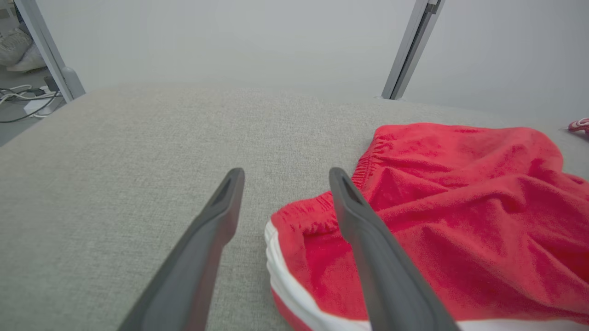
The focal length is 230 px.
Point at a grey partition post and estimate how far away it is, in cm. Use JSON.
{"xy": [428, 19], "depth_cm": 53.7}
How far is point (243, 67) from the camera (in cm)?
63.8
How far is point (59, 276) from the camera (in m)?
0.139
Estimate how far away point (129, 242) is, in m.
0.158
